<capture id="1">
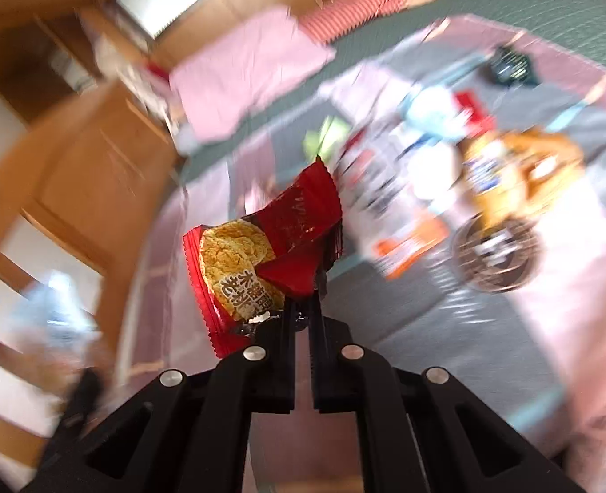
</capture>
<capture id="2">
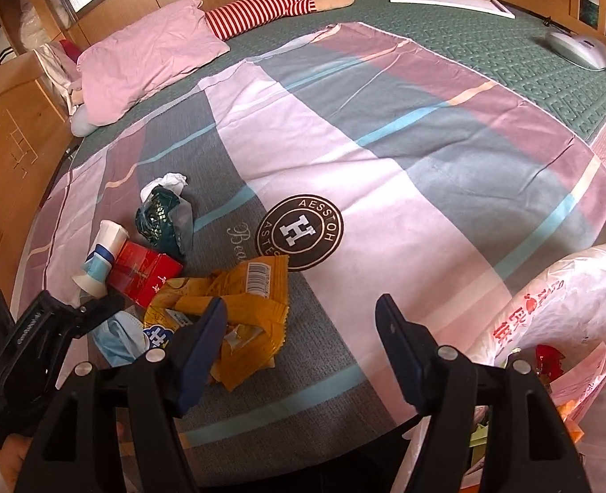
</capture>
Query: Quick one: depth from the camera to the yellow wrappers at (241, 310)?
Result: About 6 in from the camera.
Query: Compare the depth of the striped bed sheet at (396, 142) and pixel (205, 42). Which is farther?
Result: I think pixel (205, 42).
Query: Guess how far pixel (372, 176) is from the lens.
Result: About 10 in.
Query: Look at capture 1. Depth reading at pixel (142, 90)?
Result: Pixel (142, 90) sits about 31 in away.
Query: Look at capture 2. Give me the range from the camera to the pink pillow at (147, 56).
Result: Maybe 23 in.
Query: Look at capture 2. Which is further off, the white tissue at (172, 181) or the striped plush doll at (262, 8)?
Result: The farther one is the striped plush doll.
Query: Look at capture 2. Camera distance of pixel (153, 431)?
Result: 2 in from the camera.
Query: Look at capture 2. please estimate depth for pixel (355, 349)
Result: Maybe 7 in.
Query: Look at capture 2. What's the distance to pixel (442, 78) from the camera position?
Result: I'd estimate 13 in.
